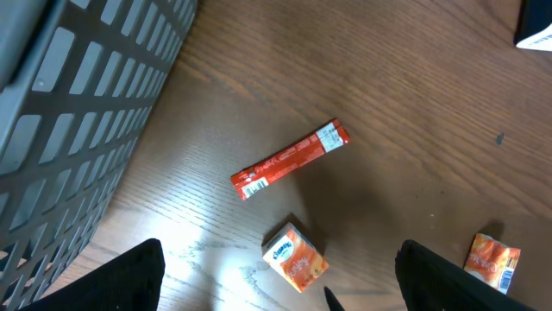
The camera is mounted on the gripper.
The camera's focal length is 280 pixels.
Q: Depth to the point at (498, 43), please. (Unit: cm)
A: 36.9
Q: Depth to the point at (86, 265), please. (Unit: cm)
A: 35.9
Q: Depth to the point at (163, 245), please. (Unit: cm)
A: 36.6
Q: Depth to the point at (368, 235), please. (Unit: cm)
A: 39.2
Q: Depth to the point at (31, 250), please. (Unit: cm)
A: 16.7
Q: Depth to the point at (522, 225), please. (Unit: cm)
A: 41.5
